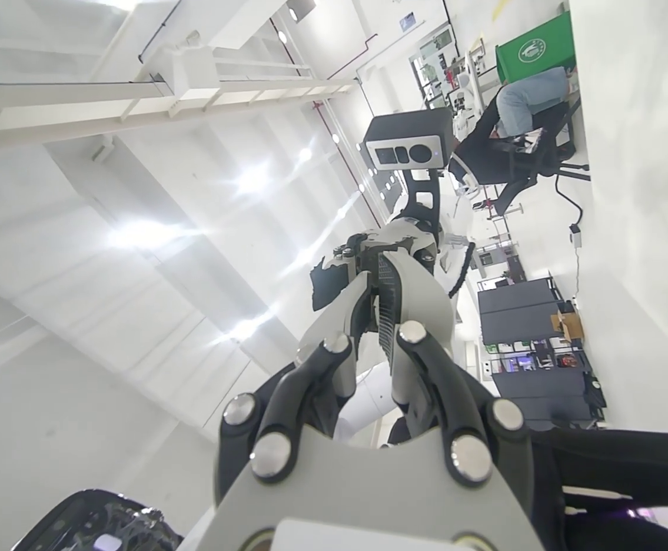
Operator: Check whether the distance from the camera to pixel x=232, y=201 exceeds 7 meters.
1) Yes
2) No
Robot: 2
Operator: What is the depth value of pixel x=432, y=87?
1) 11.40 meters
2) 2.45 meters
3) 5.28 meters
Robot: 3
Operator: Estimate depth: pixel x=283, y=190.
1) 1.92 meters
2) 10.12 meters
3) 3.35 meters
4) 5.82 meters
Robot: 4
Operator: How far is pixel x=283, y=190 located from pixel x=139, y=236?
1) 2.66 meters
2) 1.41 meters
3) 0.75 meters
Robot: 1
